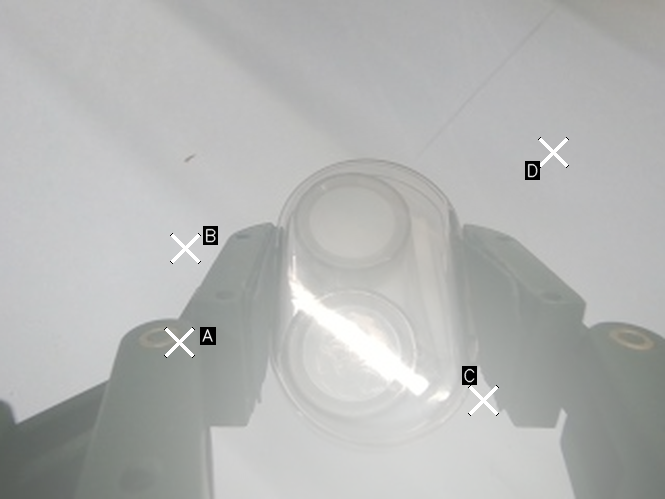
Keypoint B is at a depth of 0.137 metres.
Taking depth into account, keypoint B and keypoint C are 0.097 metres apart.
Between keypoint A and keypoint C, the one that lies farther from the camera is keypoint C.
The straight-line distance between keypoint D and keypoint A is 0.135 metres.
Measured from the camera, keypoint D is 0.150 metres away.
